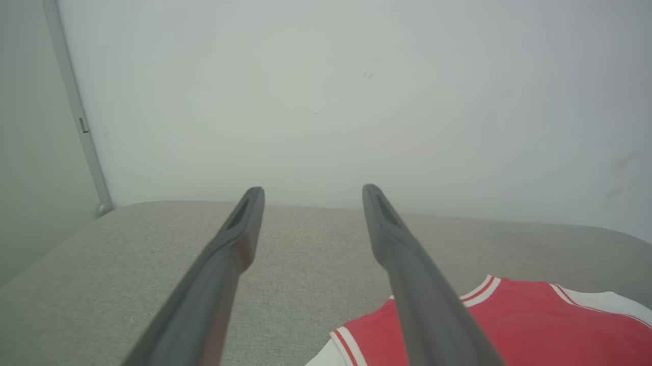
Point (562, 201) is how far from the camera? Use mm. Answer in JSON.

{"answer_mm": 668}

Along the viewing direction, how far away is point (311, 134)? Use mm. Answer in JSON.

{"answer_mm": 596}

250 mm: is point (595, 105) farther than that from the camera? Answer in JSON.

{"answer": true}

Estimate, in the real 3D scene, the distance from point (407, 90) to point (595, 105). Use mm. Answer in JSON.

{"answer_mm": 479}

